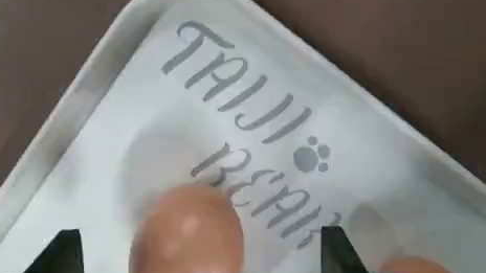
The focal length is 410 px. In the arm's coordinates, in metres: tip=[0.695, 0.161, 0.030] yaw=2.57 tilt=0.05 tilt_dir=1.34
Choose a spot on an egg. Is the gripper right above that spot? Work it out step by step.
Egg: pixel (185, 259)
Spot straight below the gripper: (205, 230)
Error right in the picture ≈ -0.006 m
Error up in the picture ≈ -0.004 m
Picture right, in the arm's axes = (cos(yaw), sin(yaw)) = (cos(2.57), sin(2.57)) = (-0.841, 0.541)
Picture up, in the arm's axes = (-sin(yaw), cos(yaw)) = (-0.541, -0.841)
Move = error right × picture right + error up × picture up = -0.006 × (-0.841, 0.541) + (-0.004) × (-0.541, -0.841) = (0.007, 0.000) m
Target = tip + move = (0.695, 0.161) + (0.007, 0.000) = (0.702, 0.161) m
Length of the move = √(0.007² + 0.000²) = 0.007 m
Lined up (within 0.02 m)? 0.007 < 0.02, so yes
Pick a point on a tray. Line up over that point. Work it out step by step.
Tray: pixel (197, 89)
Spot straight below the gripper: (205, 230)
Error right in the picture ≈ -0.002 m
Error up in the picture ≈ 0.052 m
Picture right, in the arm's axes = (cos(yaw), sin(yaw)) = (cos(2.57), sin(2.57)) = (-0.841, 0.541)
Picture up, in the arm's axes = (-sin(yaw), cos(yaw)) = (-0.541, -0.841)
Move = error right × picture right + error up × picture up = -0.002 × (-0.841, 0.541) + 0.052 × (-0.541, -0.841) = (-0.026, -0.045) m
Target = tip + move = (0.695, 0.161) + (-0.026, -0.045) = (0.669, 0.116) m
Length of the move = √((-0.026)² + (-0.045)²) = 0.052 m
Lined up before moving (within 0.02 m)? 0.052 ≥ 0.02, so no
